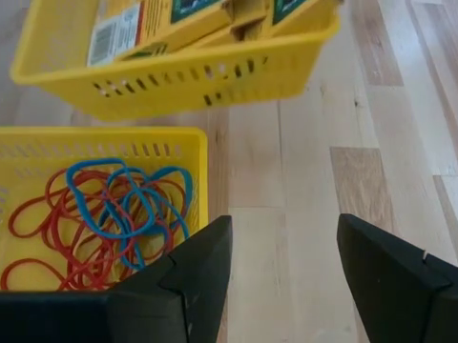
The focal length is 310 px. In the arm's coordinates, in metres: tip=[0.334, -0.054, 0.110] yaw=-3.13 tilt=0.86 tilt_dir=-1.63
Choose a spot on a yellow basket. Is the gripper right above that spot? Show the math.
Yellow basket: at (7, 158)
Spot straight below the gripper: (261, 285)
Error right in the picture ~ -0.171 m
Error up in the picture ~ 0.070 m
Picture right, in the arm's axes = (cos(yaw), sin(yaw)) = (cos(-3.13), sin(-3.13)) = (-1.000, -0.012)
Picture up, in the arm's axes = (-sin(yaw), cos(yaw)) = (0.012, -1.000)
Move = error right * picture right + error up * picture up = -0.171 * (-1.000, -0.012) + 0.070 * (0.012, -1.000) = (0.172, -0.068) m
Target = tip + move = (0.334, -0.054) + (0.172, -0.068) = (0.506, -0.122) m
Distance to move = sqrt(0.172**2 + (-0.068)**2) = 0.185 m
Lined up (within 0.02 m)? 0.185 >= 0.02, so no
